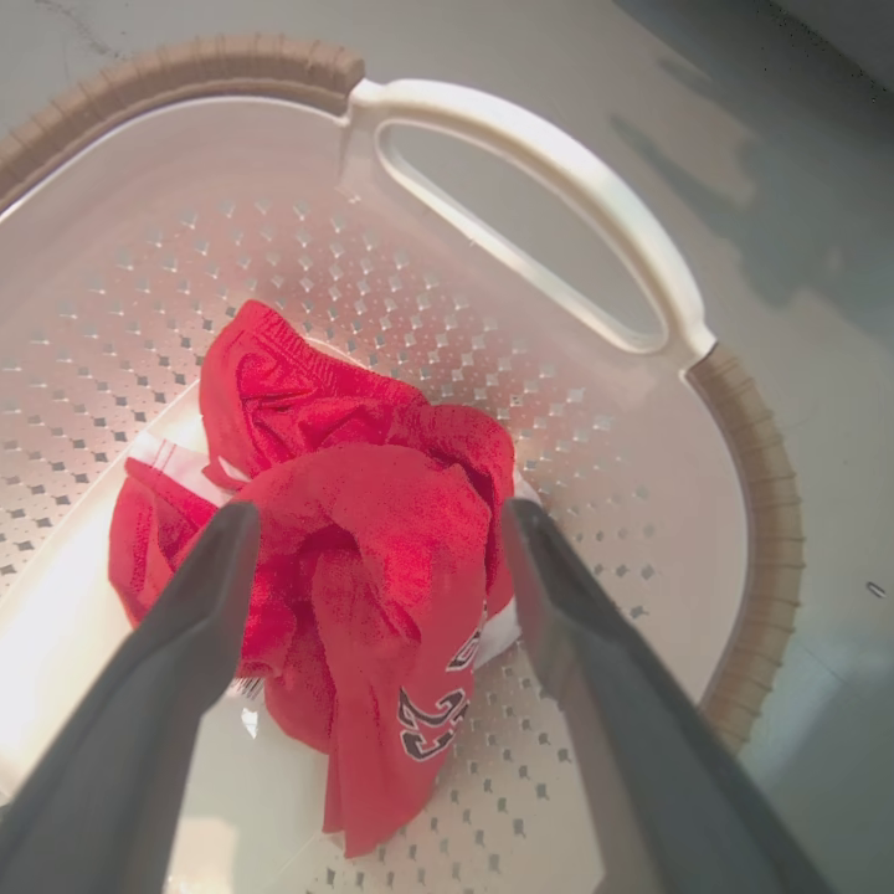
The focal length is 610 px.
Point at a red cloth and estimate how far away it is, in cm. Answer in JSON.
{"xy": [378, 467], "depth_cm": 20.6}
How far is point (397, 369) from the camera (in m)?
0.26
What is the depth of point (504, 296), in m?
0.18
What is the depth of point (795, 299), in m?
0.33
